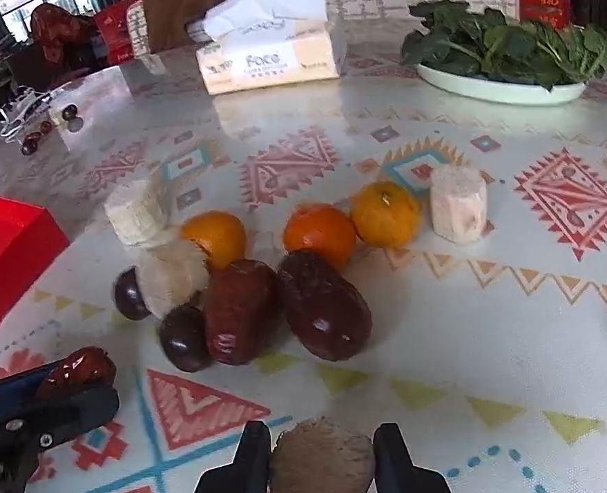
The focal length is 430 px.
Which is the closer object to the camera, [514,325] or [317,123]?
[514,325]

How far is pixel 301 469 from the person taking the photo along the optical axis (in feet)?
0.33

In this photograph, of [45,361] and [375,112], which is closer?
[45,361]

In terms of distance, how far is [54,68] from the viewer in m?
3.04

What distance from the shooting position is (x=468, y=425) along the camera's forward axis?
13.4cm

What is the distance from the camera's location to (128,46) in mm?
2541

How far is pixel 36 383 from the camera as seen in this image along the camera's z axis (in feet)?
0.50

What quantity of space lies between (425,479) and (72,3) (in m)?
7.33

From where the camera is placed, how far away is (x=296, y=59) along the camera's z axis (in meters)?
0.39

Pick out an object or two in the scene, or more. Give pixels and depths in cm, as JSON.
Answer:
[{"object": "bag", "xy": [18, 118], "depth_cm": 74.1}, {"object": "tissue box", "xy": [273, 55], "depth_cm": 39.3}]

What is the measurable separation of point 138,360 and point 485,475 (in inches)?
6.40

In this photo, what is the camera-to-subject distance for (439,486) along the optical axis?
77mm

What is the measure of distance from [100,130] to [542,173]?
18.86 inches

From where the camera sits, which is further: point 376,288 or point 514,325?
point 376,288

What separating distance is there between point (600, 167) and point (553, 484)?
0.22 metres

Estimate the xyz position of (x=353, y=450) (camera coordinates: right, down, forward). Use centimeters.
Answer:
(1.3, 5.3, 10.1)

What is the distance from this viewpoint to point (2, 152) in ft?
2.05

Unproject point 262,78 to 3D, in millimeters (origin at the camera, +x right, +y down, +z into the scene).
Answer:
(-43, -175, 414)
